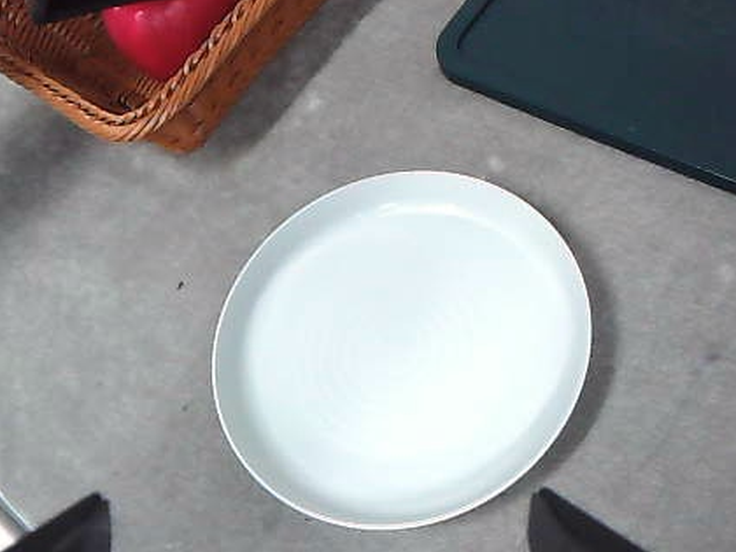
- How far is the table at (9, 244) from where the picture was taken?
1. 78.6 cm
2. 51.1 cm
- 2
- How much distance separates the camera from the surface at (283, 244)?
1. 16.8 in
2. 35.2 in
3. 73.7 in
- 1
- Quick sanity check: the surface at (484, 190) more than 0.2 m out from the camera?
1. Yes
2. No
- 1
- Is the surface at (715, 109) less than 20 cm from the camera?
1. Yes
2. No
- 2
